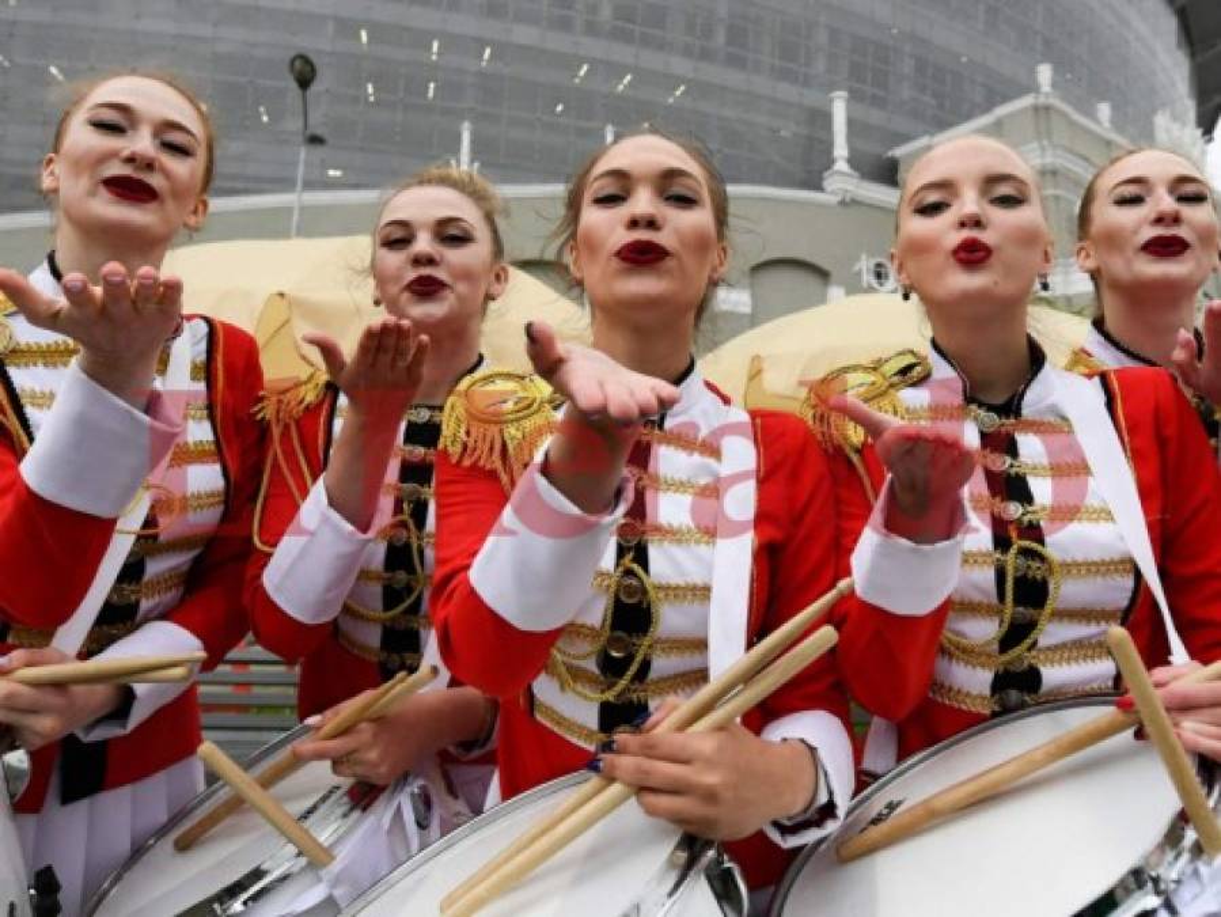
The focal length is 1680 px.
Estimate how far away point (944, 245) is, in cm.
160.2
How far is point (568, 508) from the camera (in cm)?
130.3
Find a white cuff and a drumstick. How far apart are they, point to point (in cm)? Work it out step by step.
White cuff: at (542, 554), depth ≈ 132.0 cm
Drumstick: at (670, 724), depth ≈ 127.6 cm
Gap in the image plane ≈ 16.0 cm
Depth gap = 132.0 - 127.6 = 4.4 cm
Straight-line distance = √(gap in the image plane² + depth gap²) = √(16.0² + 4.4²) = 16.6 cm
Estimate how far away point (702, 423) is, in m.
1.59
